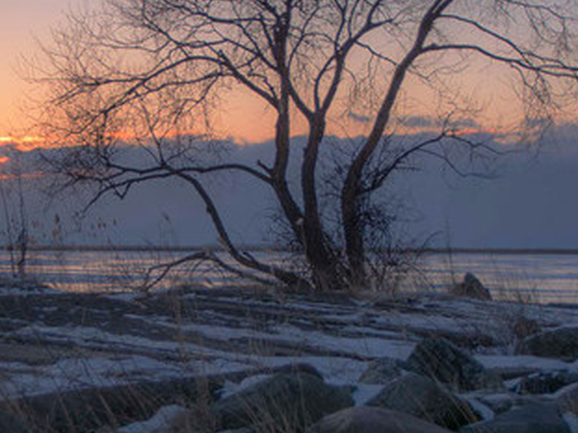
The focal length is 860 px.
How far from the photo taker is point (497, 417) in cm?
354

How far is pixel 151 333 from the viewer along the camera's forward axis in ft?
16.7

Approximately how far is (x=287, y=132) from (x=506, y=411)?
7.19 metres

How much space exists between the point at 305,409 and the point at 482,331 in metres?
3.39

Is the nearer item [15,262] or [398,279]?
[15,262]

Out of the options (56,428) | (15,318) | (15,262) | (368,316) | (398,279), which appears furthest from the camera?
(398,279)

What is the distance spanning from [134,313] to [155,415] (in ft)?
8.52

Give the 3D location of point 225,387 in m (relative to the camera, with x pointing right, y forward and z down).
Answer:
(-0.28, 3.76, 0.74)

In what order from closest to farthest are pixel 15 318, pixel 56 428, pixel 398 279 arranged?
pixel 56 428, pixel 15 318, pixel 398 279

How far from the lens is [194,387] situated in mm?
3618

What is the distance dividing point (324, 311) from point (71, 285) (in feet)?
10.4

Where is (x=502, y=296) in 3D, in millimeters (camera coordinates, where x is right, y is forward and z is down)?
(2137, 9305, 812)

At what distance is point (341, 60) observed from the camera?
414 inches

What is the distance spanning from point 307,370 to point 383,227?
6793 millimetres

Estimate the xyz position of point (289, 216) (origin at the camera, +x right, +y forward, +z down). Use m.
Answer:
(-0.02, 10.58, 0.00)

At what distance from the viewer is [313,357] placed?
4708 millimetres

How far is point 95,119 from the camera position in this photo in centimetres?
1021

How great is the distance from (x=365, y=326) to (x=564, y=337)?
1281 millimetres

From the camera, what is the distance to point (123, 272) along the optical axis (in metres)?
9.28

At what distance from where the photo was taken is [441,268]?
1123 centimetres

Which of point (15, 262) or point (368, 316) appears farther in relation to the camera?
point (15, 262)

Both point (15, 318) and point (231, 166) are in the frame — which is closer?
point (15, 318)

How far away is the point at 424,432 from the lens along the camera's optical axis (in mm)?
2997
